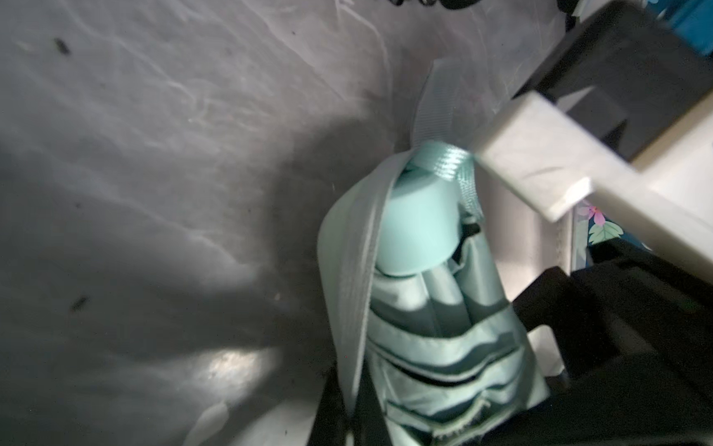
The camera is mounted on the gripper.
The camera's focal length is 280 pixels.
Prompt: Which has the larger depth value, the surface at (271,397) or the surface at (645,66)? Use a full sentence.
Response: Depth comparison of the surface at (271,397) and the surface at (645,66): the farther is the surface at (271,397).

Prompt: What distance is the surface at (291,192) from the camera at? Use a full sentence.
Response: Relative to the camera, the surface at (291,192) sits at a depth of 9.1 centimetres.

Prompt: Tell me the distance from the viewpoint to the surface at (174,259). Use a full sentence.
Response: Along the camera's viewing axis, the surface at (174,259) is 7.1 centimetres out.

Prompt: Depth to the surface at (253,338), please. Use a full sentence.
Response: The camera depth at the surface at (253,338) is 8.8 centimetres.

